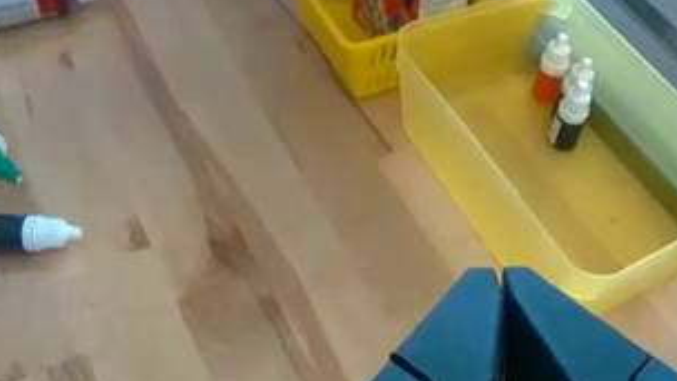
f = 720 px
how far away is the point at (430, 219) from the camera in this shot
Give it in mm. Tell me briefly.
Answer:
Looks like 401 mm.
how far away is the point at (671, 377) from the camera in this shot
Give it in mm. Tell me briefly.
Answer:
Looks like 67 mm.
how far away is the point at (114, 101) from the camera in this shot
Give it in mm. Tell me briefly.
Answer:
Looks like 451 mm.
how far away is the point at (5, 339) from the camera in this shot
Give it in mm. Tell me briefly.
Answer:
Looks like 358 mm.
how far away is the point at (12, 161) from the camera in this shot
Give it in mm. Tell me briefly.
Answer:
Looks like 399 mm.
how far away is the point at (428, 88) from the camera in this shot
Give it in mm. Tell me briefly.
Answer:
Looks like 382 mm.
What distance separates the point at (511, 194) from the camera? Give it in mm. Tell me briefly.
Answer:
337 mm, roughly.
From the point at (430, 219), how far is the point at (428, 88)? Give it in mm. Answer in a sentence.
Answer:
I get 73 mm.
